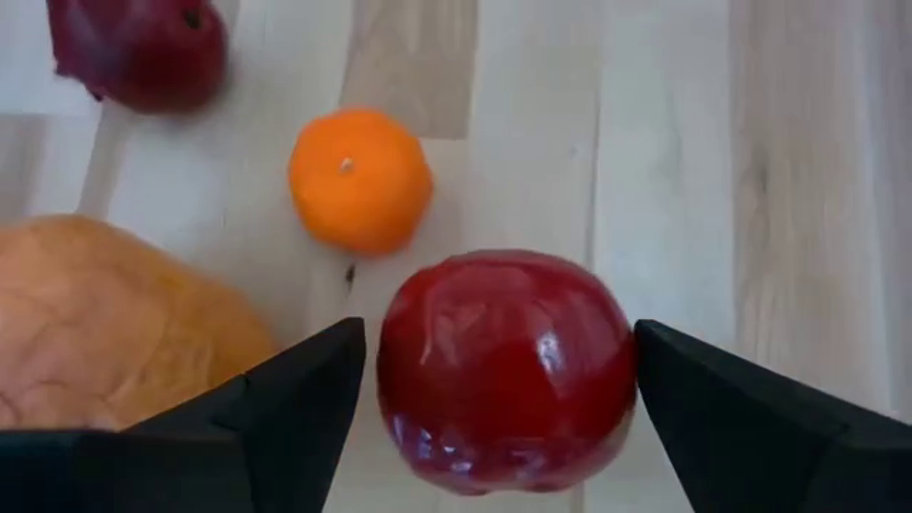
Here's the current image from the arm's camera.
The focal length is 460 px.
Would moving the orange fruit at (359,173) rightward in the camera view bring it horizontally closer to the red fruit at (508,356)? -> Yes
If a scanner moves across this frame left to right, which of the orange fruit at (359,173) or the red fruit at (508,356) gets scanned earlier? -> The orange fruit
